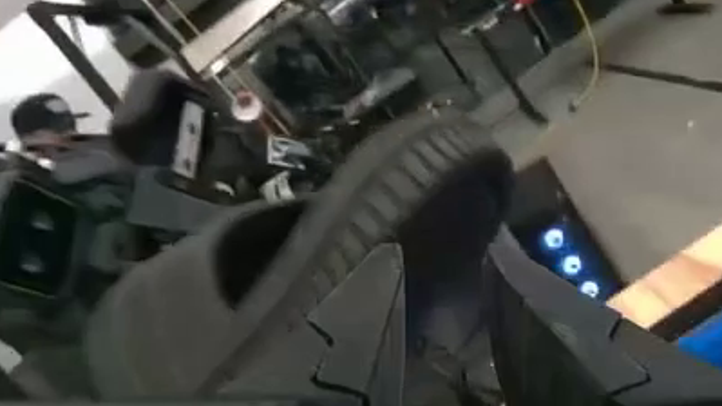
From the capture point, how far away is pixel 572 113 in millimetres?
3866

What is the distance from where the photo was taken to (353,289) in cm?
8.5

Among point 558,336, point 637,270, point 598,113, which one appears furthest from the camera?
point 598,113

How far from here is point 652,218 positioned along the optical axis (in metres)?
2.38

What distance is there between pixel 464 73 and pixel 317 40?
1.21m

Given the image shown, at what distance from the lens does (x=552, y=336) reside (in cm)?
7.3

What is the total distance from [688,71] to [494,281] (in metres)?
3.71

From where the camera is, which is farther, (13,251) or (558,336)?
(13,251)

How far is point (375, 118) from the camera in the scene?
3071mm

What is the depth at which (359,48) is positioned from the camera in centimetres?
473.3

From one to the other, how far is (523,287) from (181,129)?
24.1cm

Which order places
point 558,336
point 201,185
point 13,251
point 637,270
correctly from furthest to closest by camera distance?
point 637,270 → point 201,185 → point 13,251 → point 558,336

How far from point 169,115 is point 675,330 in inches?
24.33

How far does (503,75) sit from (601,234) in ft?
7.14

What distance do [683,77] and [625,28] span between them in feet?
5.03

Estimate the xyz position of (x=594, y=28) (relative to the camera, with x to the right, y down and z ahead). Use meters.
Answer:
(1.915, -1.430, 4.633)

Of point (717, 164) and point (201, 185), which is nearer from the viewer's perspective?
point (201, 185)

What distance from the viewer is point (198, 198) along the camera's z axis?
0.26m

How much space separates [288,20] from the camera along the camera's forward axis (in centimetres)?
470.7

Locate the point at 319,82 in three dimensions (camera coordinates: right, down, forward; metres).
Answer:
(-0.325, -0.965, 4.705)

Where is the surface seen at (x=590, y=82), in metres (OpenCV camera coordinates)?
(1.644, -0.859, 4.066)

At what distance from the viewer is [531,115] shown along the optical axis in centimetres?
421.9
